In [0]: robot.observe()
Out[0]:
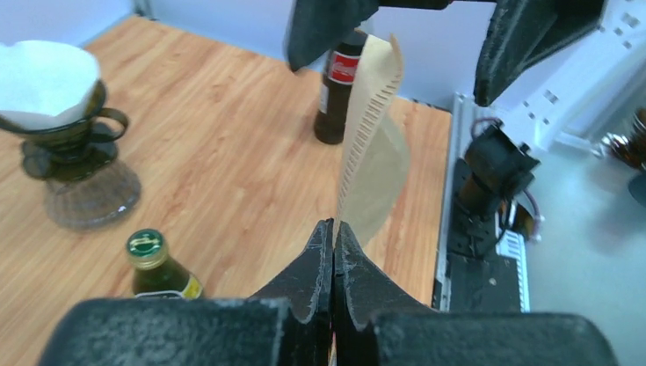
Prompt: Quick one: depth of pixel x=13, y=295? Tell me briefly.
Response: Somewhere near 41.9 cm.

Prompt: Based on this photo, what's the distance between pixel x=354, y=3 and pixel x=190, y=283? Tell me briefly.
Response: Roughly 26.4 cm in a straight line.

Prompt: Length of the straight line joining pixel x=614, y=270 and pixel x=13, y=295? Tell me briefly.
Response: It comes to 79.1 cm.

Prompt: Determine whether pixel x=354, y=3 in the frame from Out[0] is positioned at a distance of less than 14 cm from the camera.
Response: No

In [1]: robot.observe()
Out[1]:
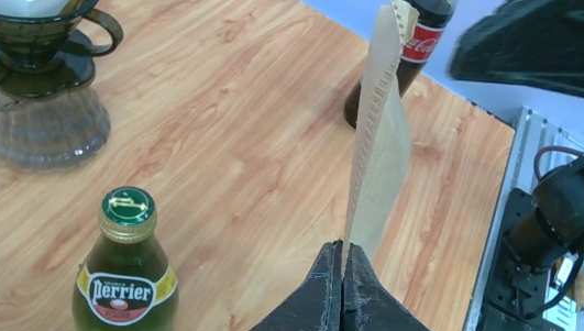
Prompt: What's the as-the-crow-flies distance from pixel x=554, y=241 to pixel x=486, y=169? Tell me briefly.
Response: About 16.9 cm.

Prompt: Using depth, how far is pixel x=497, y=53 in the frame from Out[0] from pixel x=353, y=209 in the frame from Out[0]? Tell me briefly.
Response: Around 7.3 cm.

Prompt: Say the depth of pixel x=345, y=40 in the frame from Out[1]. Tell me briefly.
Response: Roughly 74.3 cm.

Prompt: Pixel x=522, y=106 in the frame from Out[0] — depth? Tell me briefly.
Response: About 47.3 cm from the camera.

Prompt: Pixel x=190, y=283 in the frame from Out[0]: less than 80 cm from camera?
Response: Yes

